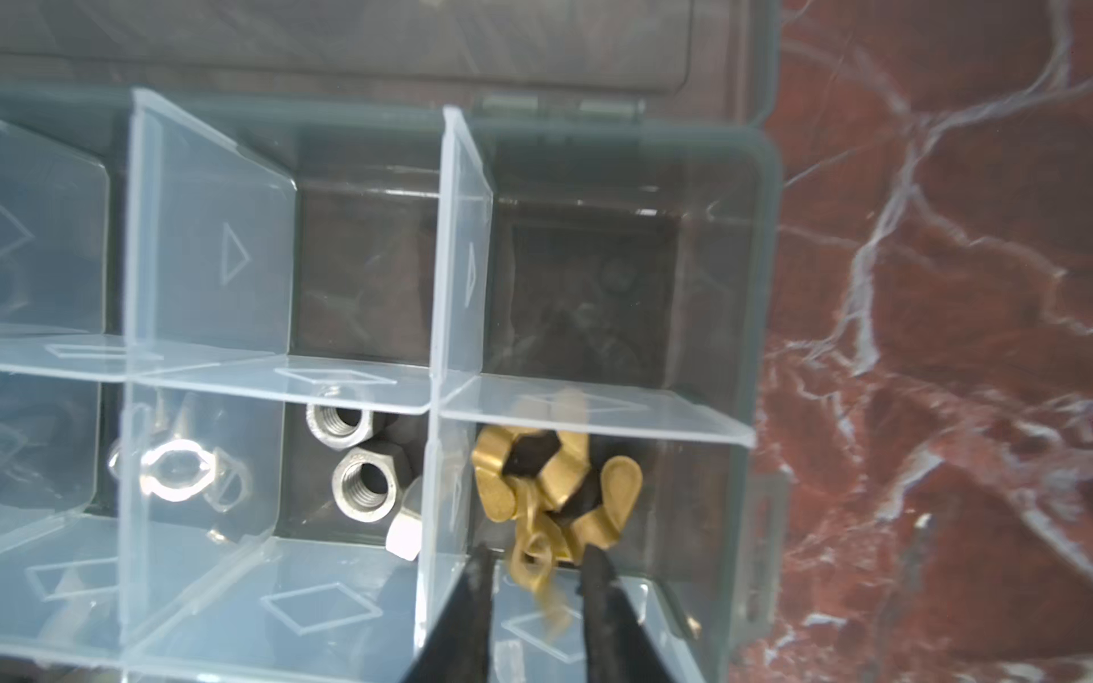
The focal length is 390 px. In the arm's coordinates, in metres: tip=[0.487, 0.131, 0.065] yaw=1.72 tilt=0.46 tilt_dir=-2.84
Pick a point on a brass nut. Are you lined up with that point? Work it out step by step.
Brass nut: pixel (530, 561)
Where the gripper would land: (534, 509)
Gap right in the image ~ -0.002 m
Gap up in the image ~ -0.018 m
Image right, in the arm's axes = (cos(yaw), sin(yaw)) = (cos(1.72), sin(1.72)) = (-0.149, 0.989)
Image up, in the arm's axes = (-sin(yaw), cos(yaw)) = (-0.989, -0.149)
Move = gap right * image right + gap up * image up = -0.002 * (-0.149, 0.989) + (-0.018) * (-0.989, -0.149) = (0.018, 0.001) m
Target = tip + move = (0.487, 0.131) + (0.018, 0.001) = (0.505, 0.132) m
Length of the move = sqrt(0.018**2 + 0.001**2) = 0.018 m
Lined up (within 0.02 m)? 0.018 < 0.02, so yes
